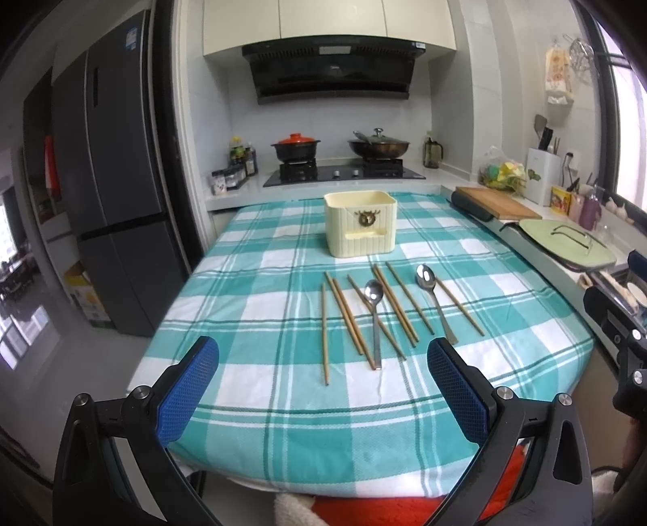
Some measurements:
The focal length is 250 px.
Input: Compare the depth of the dark fridge at column 117, row 194 and point column 473, row 334; which is closer to the camera?
Output: point column 473, row 334
Input: What's the straight distance from the dark fridge at column 117, row 194 over to the range hood at column 332, row 70? In inches, please. A rough figure will do. Digits only.
Output: 49
Input: what is distance of the range hood at column 332, row 70 to the camera
In inches, please. A rough figure will do. Digits only.
Output: 40
Input: Compute the depth of point column 517, row 141 in camera coordinates. In inches, please. A rough figure will do. Digits only.
Output: 31
Input: Of the two, the teal-and-white checked cloth at column 259, row 316 and point column 502, row 213, which one is farther back?
Output: point column 502, row 213
